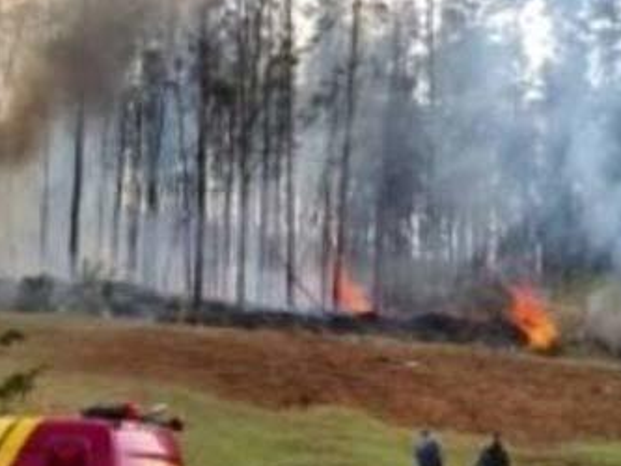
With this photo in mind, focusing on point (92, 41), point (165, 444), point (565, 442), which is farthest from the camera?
point (92, 41)

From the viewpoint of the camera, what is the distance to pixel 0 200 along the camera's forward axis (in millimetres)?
72847

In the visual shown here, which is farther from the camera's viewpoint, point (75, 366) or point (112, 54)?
point (112, 54)

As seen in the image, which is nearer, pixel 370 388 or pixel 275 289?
pixel 370 388

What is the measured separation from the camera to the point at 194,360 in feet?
158

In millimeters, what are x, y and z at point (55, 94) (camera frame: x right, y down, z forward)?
(-9288, -5072, 69994)

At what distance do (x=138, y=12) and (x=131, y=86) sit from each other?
9.79ft

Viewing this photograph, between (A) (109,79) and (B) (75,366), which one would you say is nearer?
(B) (75,366)

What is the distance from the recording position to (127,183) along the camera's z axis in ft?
256

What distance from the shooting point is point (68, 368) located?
147 feet

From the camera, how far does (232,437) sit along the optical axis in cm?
4110

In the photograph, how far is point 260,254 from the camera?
78.6 meters

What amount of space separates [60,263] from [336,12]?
15.3 m

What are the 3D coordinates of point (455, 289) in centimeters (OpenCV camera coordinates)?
(598, 236, 8047)

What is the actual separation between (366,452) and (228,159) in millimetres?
32955

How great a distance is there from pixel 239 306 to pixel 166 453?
51.3m

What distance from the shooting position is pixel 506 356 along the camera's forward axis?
184 feet

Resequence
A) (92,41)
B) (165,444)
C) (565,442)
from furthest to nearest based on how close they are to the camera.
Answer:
1. (92,41)
2. (565,442)
3. (165,444)

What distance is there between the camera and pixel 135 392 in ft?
141

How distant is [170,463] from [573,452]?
3160cm

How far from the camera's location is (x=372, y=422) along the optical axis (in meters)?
45.2

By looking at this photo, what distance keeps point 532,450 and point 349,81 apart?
31.9 m

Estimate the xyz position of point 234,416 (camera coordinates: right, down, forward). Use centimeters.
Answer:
(-171, 412, 4327)
